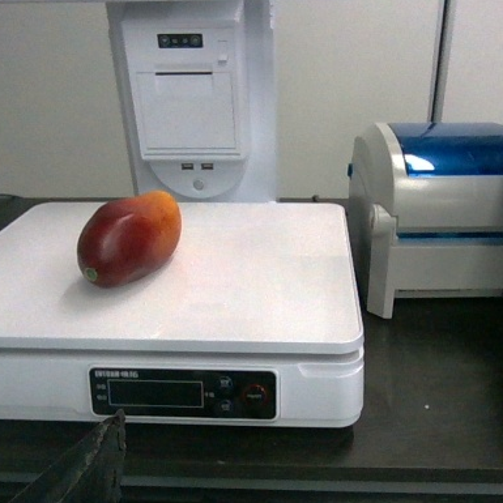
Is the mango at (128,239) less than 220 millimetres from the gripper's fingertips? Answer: nope
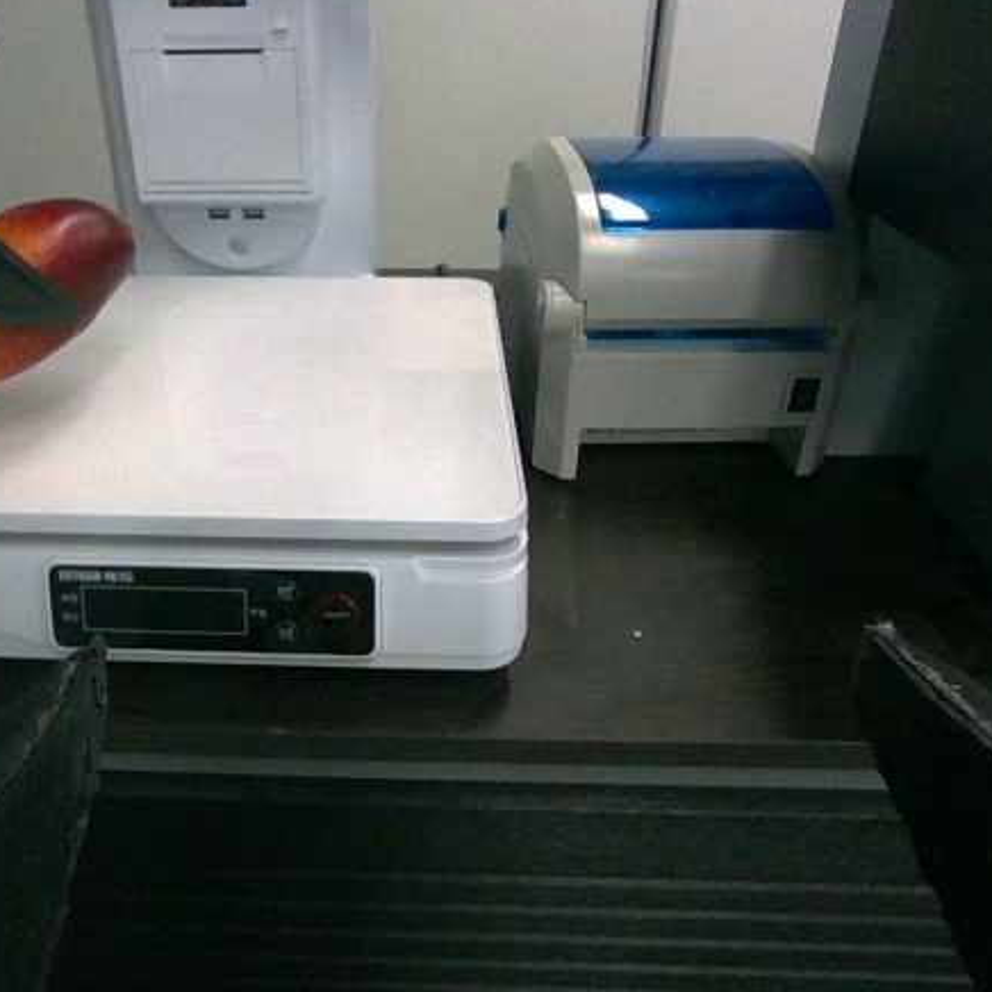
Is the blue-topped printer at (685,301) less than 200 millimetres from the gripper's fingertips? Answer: nope
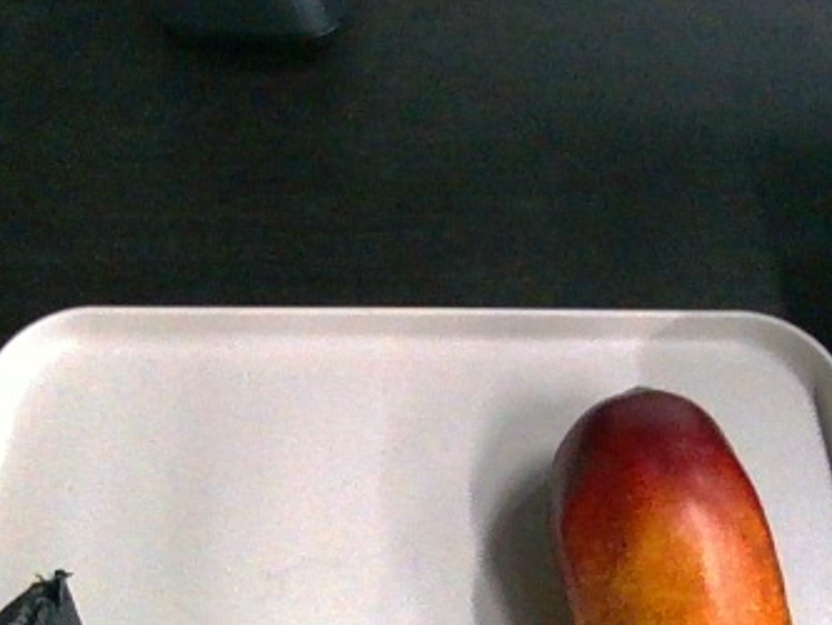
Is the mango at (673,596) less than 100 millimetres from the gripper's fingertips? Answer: nope
